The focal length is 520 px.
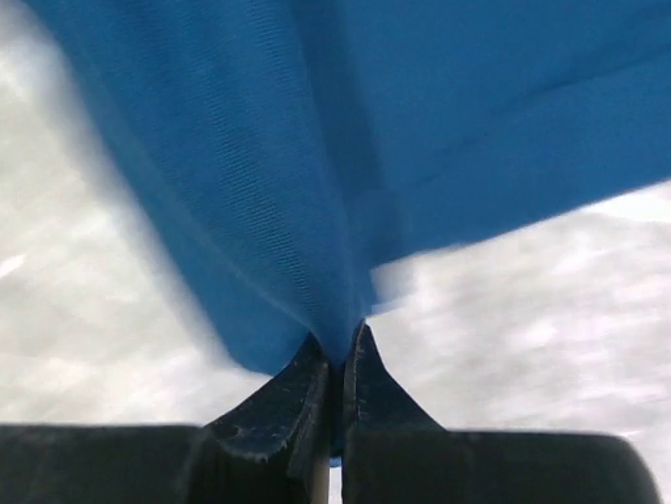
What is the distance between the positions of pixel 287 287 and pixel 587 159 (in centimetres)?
15.1

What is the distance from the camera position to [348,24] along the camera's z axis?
0.19 m

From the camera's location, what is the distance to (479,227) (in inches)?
8.68

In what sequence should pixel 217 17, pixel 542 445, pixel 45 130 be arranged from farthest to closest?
pixel 45 130 → pixel 217 17 → pixel 542 445

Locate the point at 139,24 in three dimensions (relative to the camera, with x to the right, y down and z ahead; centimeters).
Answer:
(-6.4, -7.4, 17.4)

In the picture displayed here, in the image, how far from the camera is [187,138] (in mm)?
177

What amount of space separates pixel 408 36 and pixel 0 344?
0.693 ft

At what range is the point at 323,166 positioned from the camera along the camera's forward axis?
18.2 cm

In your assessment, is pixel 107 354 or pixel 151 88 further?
pixel 107 354

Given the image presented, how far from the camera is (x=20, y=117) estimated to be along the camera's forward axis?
0.20 metres

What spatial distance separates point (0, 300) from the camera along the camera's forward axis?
21.8 cm

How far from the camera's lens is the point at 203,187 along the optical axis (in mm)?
176

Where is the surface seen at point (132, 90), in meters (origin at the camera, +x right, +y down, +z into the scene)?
(-0.069, -0.055, 0.181)

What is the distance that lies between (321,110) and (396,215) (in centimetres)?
5.3

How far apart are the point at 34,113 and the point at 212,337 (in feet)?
0.36

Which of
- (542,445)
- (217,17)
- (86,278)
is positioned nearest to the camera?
(542,445)

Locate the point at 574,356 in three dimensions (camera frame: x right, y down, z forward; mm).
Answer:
(120, 52, 249)

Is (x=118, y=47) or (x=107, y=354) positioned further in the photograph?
(x=107, y=354)

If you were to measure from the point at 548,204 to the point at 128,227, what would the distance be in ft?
0.58

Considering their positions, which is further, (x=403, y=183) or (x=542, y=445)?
(x=403, y=183)

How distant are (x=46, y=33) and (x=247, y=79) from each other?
2.96 inches

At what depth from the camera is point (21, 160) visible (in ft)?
0.66

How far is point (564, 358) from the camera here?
249 mm
